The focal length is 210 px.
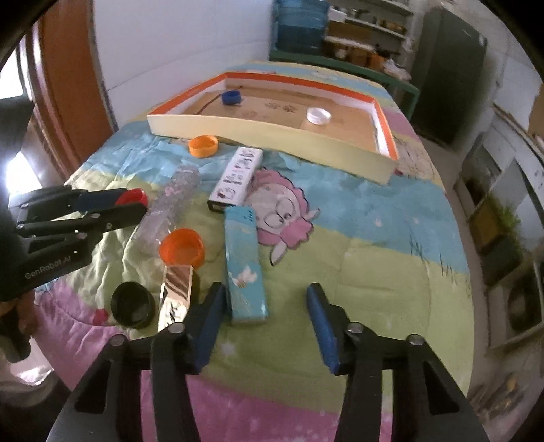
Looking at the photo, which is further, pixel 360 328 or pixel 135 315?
pixel 135 315

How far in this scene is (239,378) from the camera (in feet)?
0.311

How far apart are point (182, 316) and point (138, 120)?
33.4 centimetres

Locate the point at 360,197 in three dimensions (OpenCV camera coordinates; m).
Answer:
(0.084, -0.032, 0.176)

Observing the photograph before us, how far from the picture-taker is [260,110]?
259 millimetres

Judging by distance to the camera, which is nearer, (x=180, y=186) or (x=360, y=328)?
(x=360, y=328)

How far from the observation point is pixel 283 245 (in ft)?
0.475

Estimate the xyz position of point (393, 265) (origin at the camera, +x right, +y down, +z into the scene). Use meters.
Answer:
(0.096, 0.025, 0.138)

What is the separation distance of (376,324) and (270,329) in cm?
6.9

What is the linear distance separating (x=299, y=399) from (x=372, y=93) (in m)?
0.635

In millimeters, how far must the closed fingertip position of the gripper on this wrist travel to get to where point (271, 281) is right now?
6

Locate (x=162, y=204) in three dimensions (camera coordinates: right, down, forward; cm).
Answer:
(-7.8, -2.1, 14.1)

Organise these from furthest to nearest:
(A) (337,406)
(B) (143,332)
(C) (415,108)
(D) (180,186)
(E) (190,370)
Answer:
(C) (415,108) > (D) (180,186) > (B) (143,332) > (A) (337,406) > (E) (190,370)

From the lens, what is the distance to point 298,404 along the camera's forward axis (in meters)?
0.086

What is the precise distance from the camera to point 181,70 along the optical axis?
332 millimetres

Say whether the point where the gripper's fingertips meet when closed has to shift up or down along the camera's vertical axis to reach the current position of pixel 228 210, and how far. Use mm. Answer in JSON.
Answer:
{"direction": "up", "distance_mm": 52}

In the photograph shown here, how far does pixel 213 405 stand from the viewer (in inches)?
3.30

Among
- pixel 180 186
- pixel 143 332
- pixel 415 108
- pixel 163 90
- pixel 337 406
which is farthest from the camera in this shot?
pixel 415 108

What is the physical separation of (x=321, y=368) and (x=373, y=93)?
61.6cm

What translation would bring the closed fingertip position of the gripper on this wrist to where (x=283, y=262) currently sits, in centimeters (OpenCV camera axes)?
(0.9, -1.7, 0.8)

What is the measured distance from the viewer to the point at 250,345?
106 millimetres

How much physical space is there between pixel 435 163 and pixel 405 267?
1.757 metres

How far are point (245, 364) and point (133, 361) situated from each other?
0.062 metres

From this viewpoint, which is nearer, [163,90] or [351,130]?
[351,130]

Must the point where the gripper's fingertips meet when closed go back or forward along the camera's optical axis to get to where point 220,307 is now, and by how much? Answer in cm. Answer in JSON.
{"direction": "back", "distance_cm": 2.3}

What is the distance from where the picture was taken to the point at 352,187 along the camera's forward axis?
0.181m

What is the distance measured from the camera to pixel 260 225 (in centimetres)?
15.3
